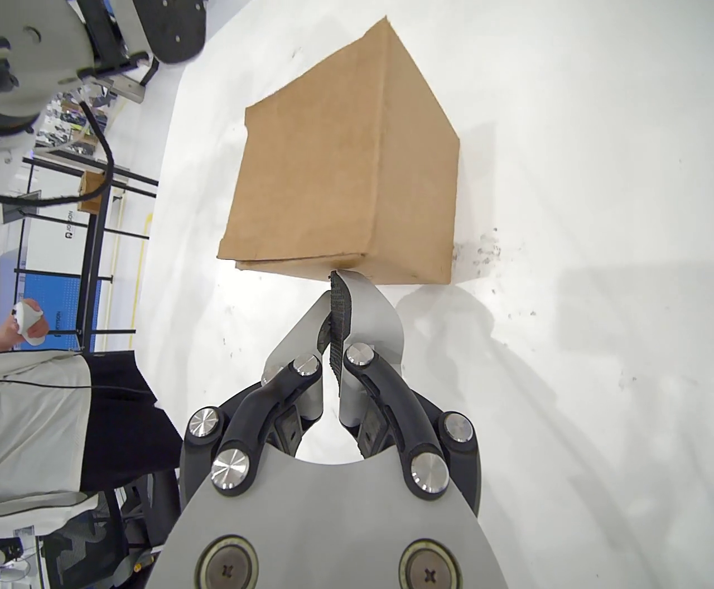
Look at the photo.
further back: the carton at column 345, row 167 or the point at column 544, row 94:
the point at column 544, row 94
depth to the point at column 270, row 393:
3in
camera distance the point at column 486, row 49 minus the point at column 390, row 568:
4in
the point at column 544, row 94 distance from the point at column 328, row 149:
5in
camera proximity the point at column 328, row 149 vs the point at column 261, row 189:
the point at column 328, row 149
